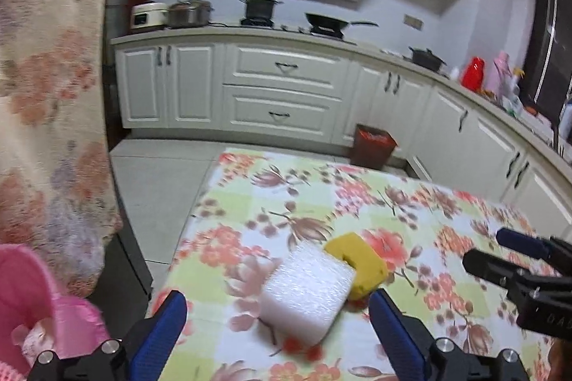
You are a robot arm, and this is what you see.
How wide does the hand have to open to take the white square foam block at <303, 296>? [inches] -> 2.4 in.
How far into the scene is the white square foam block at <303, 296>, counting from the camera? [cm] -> 19.5 cm.
